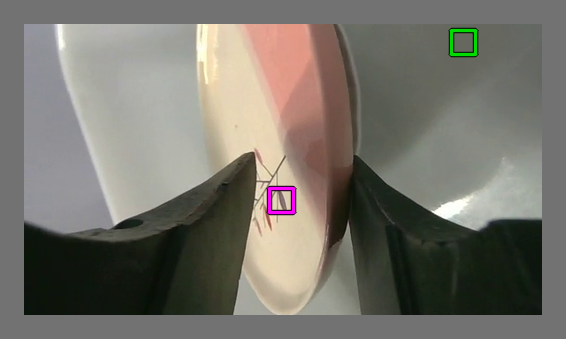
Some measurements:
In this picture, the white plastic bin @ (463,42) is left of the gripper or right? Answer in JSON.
{"estimate": "right"}
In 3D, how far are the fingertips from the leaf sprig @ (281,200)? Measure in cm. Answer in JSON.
{"estimate_cm": 3.5}
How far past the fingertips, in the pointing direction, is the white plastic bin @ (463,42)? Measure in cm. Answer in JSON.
{"estimate_cm": 5.3}
